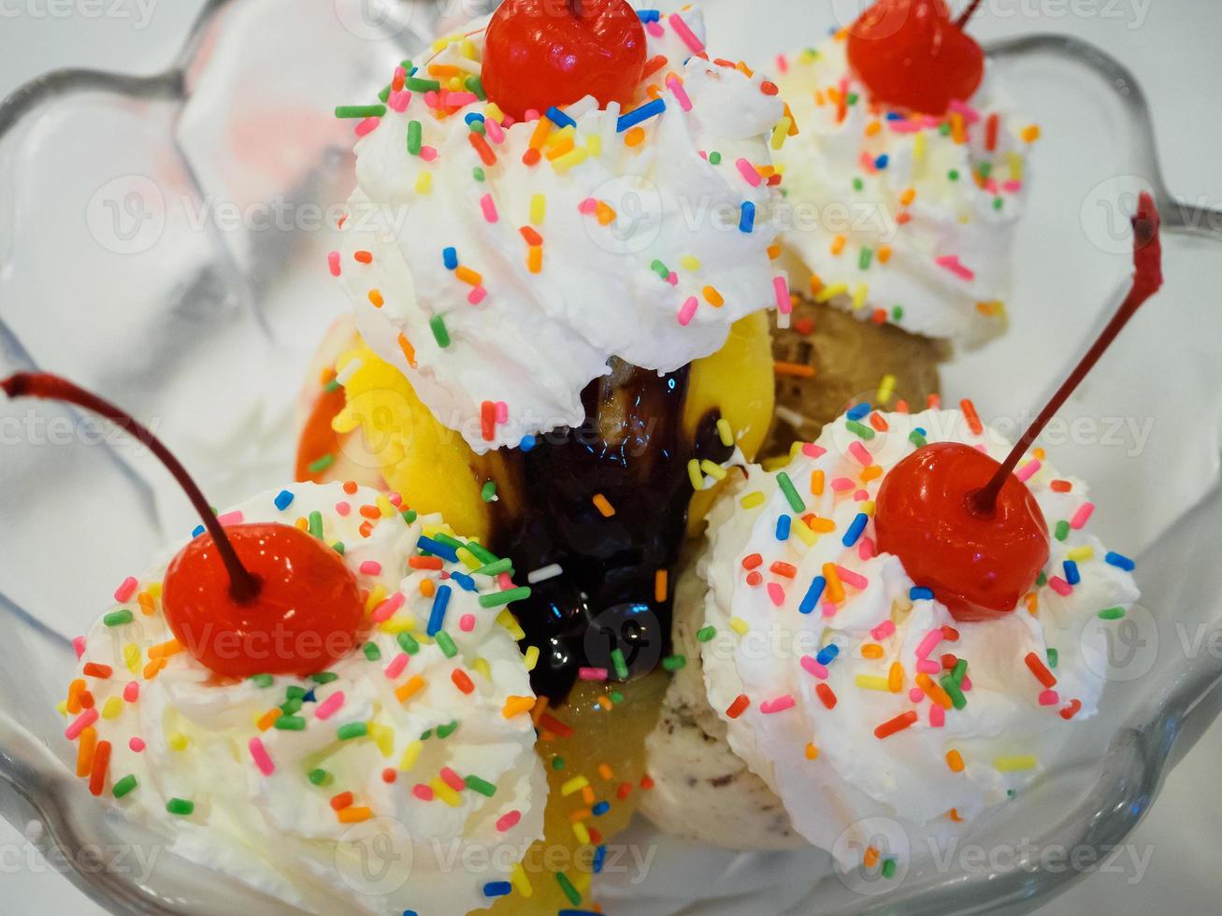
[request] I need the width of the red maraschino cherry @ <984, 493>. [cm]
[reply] 1.8 cm
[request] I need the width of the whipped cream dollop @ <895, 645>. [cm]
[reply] 5.2 cm
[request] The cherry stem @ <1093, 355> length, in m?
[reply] 0.039 m
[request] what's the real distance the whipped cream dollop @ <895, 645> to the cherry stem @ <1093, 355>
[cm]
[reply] 4.3 cm
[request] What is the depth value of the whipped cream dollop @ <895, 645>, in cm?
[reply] 17.9 cm
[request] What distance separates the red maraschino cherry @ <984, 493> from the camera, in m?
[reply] 0.173 m
